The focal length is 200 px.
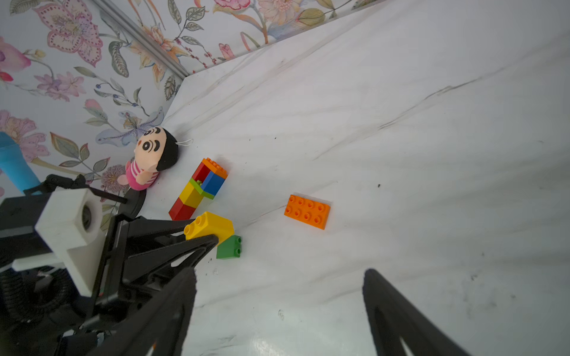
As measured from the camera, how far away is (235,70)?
0.597 m

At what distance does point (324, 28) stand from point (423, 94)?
0.284 meters

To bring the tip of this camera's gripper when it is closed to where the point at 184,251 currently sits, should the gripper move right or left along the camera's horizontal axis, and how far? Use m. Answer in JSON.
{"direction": "left", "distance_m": 0.090}

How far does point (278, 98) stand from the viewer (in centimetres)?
44.0

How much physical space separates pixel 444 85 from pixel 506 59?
0.062 metres

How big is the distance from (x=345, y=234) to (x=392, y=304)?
0.192 meters

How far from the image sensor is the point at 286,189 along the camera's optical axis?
1.090ft

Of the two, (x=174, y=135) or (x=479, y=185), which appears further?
(x=174, y=135)

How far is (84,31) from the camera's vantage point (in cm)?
60.0

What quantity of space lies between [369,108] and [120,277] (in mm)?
358

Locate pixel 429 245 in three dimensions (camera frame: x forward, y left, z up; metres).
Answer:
(0.209, -0.159, -0.073)

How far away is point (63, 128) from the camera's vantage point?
0.586 m

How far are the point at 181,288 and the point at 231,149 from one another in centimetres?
38.7

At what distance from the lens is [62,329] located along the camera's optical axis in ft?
0.589

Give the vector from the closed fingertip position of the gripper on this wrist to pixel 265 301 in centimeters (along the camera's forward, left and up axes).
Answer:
(18.2, 1.9, -11.9)

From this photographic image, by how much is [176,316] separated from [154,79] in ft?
2.902

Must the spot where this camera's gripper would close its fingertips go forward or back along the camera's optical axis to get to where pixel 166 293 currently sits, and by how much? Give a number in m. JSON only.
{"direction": "back", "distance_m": 0.019}

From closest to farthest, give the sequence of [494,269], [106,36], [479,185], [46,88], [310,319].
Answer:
[494,269]
[479,185]
[310,319]
[46,88]
[106,36]

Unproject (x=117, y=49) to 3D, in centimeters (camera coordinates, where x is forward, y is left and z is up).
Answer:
(66.3, 53.7, 37.6)

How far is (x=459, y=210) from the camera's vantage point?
20.7cm

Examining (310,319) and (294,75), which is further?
(294,75)

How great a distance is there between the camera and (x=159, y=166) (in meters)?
0.519

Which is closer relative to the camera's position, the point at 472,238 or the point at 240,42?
the point at 472,238

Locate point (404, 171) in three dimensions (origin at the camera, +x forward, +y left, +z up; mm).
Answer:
(249, -159, -1)

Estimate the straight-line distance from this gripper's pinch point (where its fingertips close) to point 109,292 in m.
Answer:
0.164

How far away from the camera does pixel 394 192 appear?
0.246 metres

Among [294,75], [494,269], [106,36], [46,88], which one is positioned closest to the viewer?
[494,269]
